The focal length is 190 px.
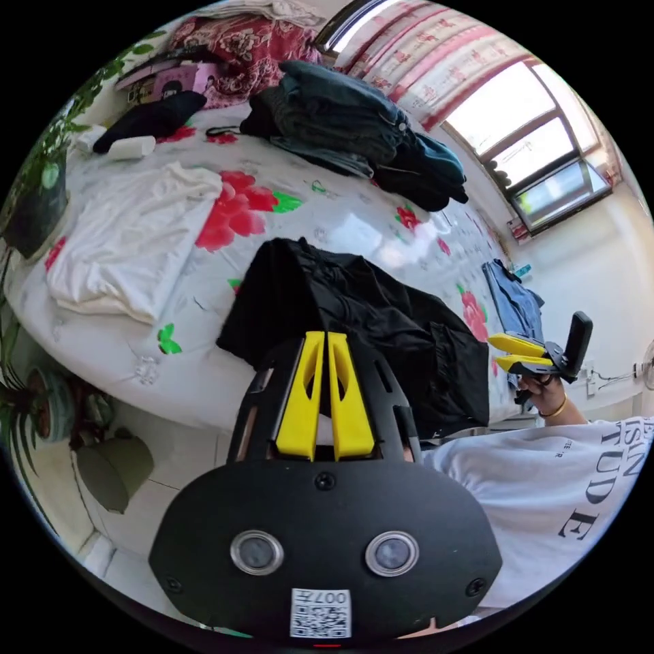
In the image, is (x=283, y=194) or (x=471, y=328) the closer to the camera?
(x=283, y=194)

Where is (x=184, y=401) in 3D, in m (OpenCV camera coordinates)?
(-0.151, 0.072, 0.158)

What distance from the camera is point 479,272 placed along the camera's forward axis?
2.122ft

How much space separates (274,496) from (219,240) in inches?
10.84

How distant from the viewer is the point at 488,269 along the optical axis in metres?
0.700

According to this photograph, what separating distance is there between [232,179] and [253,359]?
306 mm

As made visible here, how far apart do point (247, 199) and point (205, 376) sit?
0.871 feet

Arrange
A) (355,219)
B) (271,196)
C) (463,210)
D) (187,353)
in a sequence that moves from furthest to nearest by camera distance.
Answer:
(463,210) → (355,219) → (271,196) → (187,353)

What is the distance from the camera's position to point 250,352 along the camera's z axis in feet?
0.641

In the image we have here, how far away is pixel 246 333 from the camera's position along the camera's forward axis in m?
0.200

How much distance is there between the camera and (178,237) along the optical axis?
0.569 ft

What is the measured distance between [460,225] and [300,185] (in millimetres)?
871

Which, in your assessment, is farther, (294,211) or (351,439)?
(294,211)

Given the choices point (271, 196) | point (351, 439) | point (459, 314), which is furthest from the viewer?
point (459, 314)

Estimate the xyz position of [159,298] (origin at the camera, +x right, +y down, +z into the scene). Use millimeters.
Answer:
(-176, -35, 151)

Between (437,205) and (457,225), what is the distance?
29.5 cm

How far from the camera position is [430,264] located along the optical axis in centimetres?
43.6

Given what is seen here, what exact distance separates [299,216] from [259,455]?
328mm

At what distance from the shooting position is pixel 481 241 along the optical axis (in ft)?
2.983

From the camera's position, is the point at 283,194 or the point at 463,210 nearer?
the point at 283,194

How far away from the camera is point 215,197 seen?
212mm

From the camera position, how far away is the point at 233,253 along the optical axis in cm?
22.0

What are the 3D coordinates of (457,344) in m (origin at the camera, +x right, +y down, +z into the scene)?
(0.267, 0.025, 0.349)
